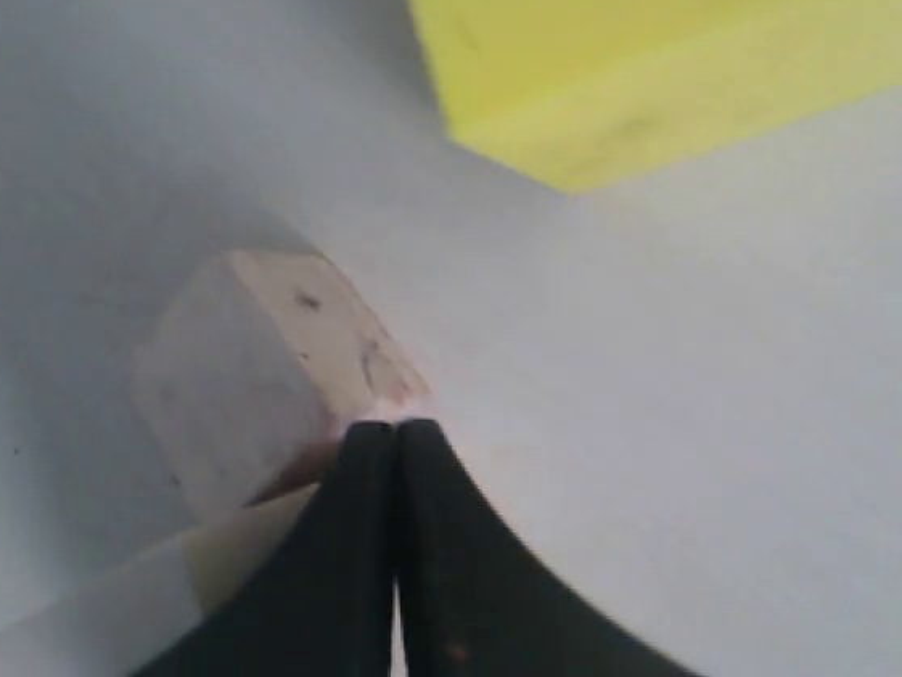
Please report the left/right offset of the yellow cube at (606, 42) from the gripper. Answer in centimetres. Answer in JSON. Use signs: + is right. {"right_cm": 2.5}
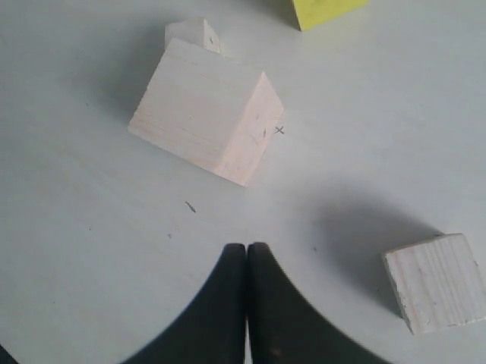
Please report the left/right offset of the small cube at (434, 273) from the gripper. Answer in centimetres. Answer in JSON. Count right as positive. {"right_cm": 11.7}
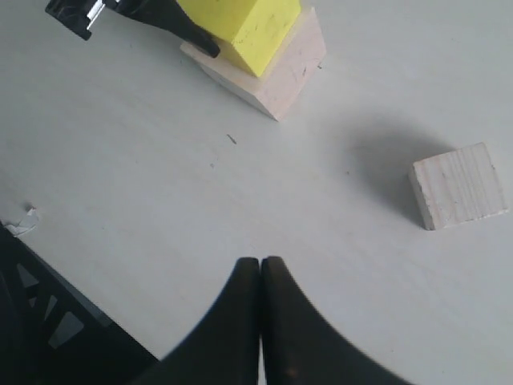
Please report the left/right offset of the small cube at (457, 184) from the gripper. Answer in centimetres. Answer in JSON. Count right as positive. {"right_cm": 14.1}
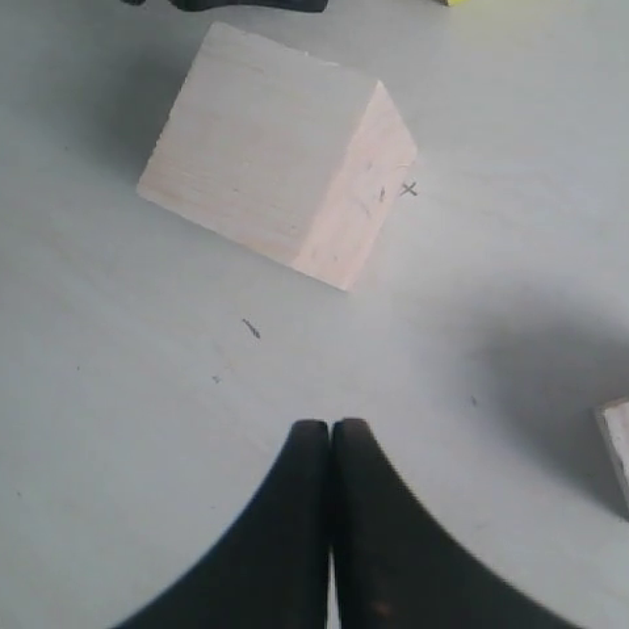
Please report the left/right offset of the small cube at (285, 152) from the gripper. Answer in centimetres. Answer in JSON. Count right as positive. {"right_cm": -1.4}
